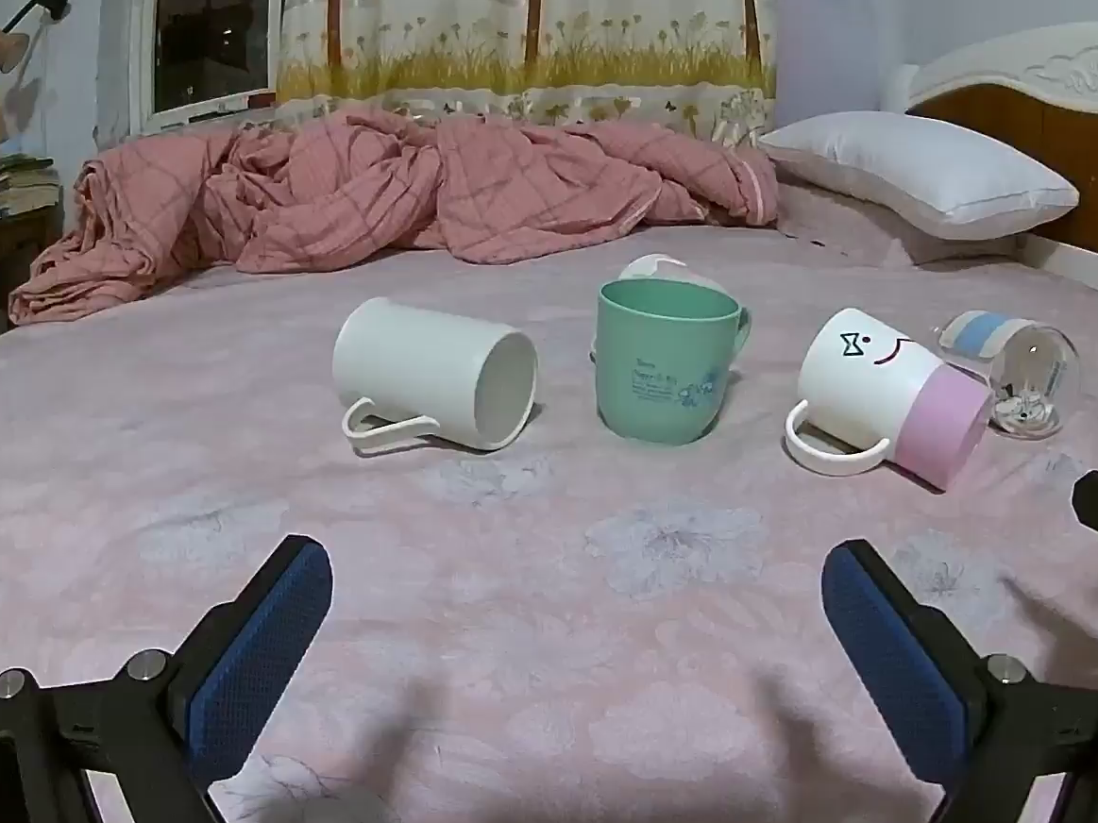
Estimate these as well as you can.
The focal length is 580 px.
**Question:** Suppose a light puff of air blows the plain white mug slightly toward the camera's left. Do the plain white mug and the green cup end up closer together or further apart?
**Answer:** Further apart.

**Question:** If the plain white mug slid steadily rightward across the picture while the green cup stayed put, would their side-to-side gap shrink at first?
**Answer:** Yes.

